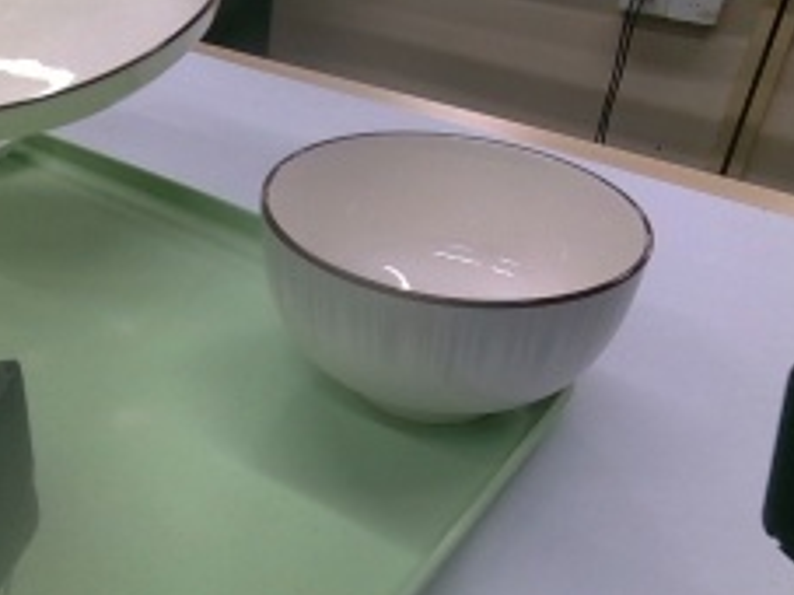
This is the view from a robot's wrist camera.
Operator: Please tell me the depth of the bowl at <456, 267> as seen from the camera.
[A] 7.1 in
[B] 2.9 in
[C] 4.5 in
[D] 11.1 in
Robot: [D] 11.1 in
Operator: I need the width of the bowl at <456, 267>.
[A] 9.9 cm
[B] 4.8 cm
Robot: [A] 9.9 cm
